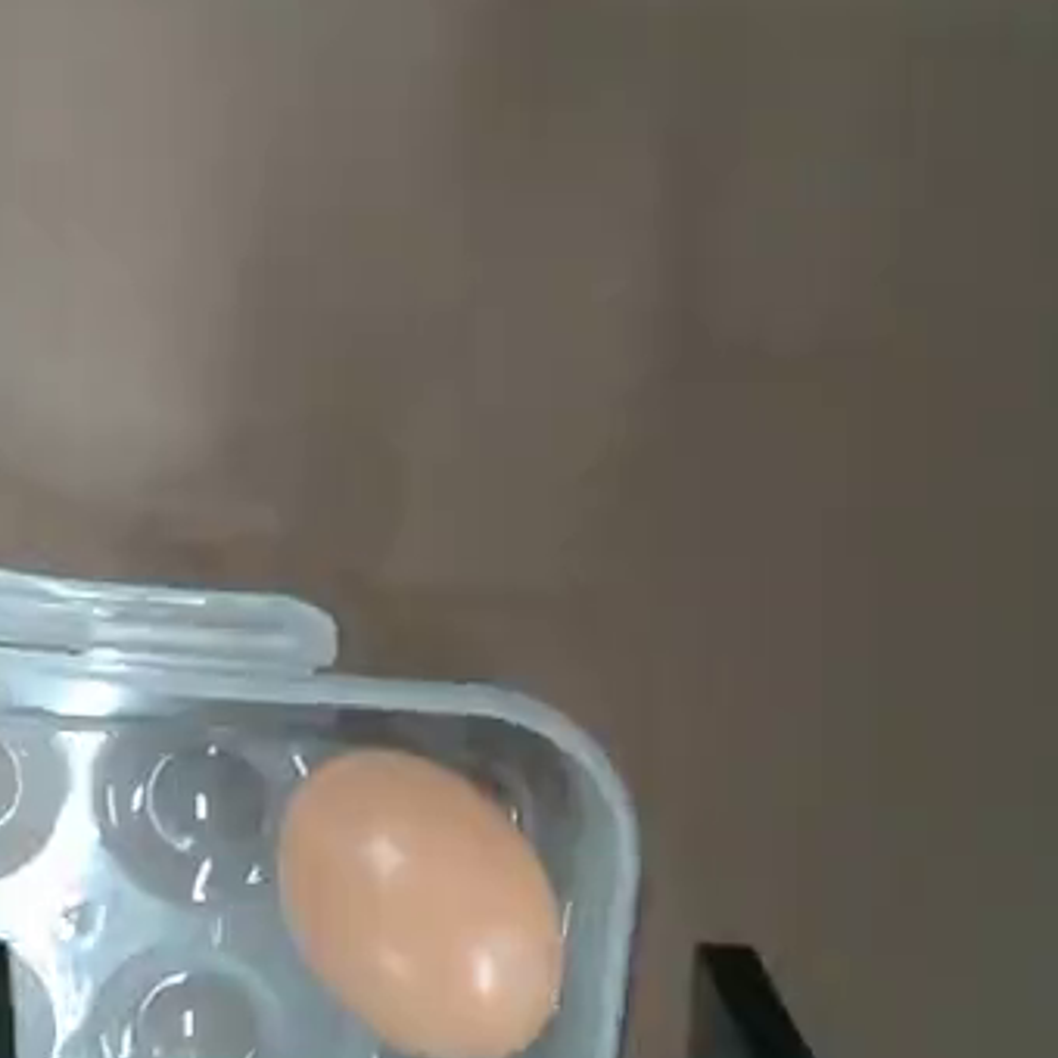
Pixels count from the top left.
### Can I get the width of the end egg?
4.1 cm

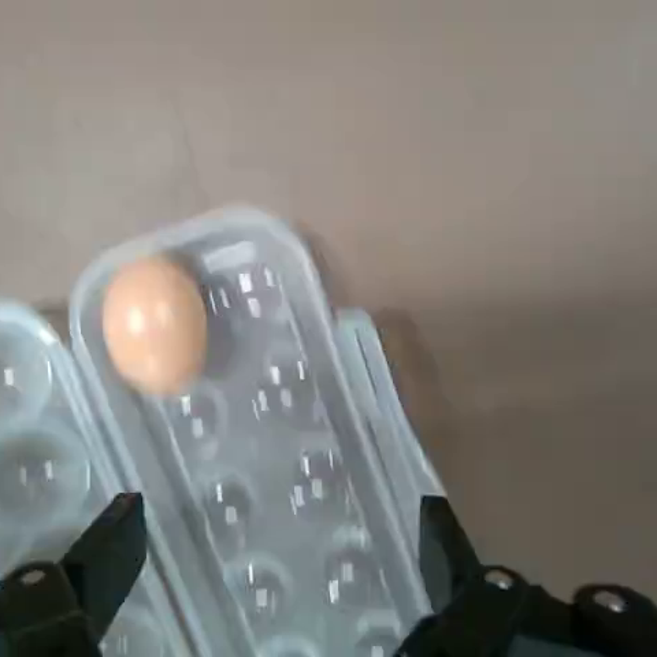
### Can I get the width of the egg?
4.3 cm

